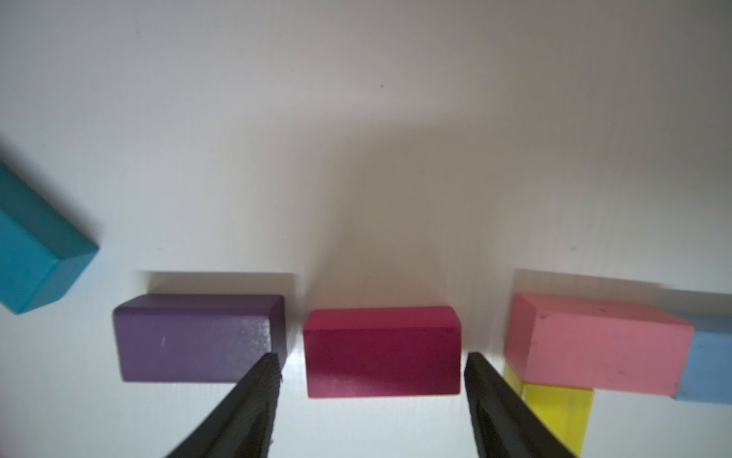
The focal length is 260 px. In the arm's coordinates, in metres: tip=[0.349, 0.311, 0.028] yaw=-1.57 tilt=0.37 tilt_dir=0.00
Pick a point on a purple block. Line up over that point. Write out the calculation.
Purple block: at (197, 341)
Going straight down, the gripper lands at: (368, 373)
Gap right in the image ≈ -0.065 m
Gap up in the image ≈ 0.009 m
Image right, in the arm's axes = (cos(yaw), sin(yaw)) = (cos(-1.57), sin(-1.57)) = (0.001, -1.000)
Image up, in the arm's axes = (-sin(yaw), cos(yaw)) = (1.000, 0.001)
Move = gap right × image right + gap up × image up = -0.065 × (0.001, -1.000) + 0.009 × (1.000, 0.001) = (0.009, 0.065) m
Goal = tip + move = (0.349, 0.311) + (0.009, 0.065) = (0.358, 0.376) m
Length of the move = √(0.009² + 0.065²) = 0.066 m
Lined up before the move (within 0.02 m)? 0.066 ≥ 0.02, so no
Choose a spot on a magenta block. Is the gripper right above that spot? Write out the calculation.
Magenta block: at (382, 337)
Going straight down, the gripper lands at: (368, 373)
Gap right in the image ≈ 0.005 m
Gap up in the image ≈ 0.013 m
Image right, in the arm's axes = (cos(yaw), sin(yaw)) = (cos(-1.57), sin(-1.57)) = (0.001, -1.000)
Image up, in the arm's axes = (-sin(yaw), cos(yaw)) = (1.000, 0.001)
Move = gap right × image right + gap up × image up = 0.005 × (0.001, -1.000) + 0.013 × (1.000, 0.001) = (0.013, -0.005) m
Goal = tip + move = (0.349, 0.311) + (0.013, -0.005) = (0.362, 0.306) m
Length of the move = √(0.013² + (-0.005)²) = 0.014 m
Lined up (within 0.02 m)? 0.014 < 0.02, so yes
